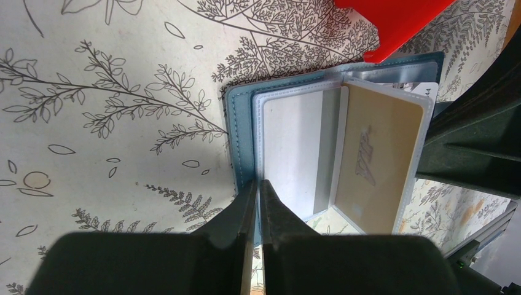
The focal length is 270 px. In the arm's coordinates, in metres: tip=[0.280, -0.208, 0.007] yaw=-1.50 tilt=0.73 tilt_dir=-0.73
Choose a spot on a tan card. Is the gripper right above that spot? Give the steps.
Tan card: at (384, 117)
Going straight down, the gripper lands at: (253, 179)
Offset right in the image ≈ 0.056 m
Offset up in the image ≈ 0.038 m
Image right, in the arm's axes = (cos(yaw), sin(yaw)) = (cos(-1.50), sin(-1.50)) = (0.071, -0.997)
Image up, in the arm's axes = (-sin(yaw), cos(yaw)) = (0.997, 0.071)
Move = offset right × image right + offset up × image up = 0.056 × (0.071, -0.997) + 0.038 × (0.997, 0.071) = (0.042, -0.053) m
Goal = tip + move = (0.280, -0.208) + (0.042, -0.053) = (0.322, -0.261) m
Length of the move = √(0.042² + (-0.053)²) = 0.068 m
Lined up (within 0.02 m)? 0.068 ≥ 0.02, so no
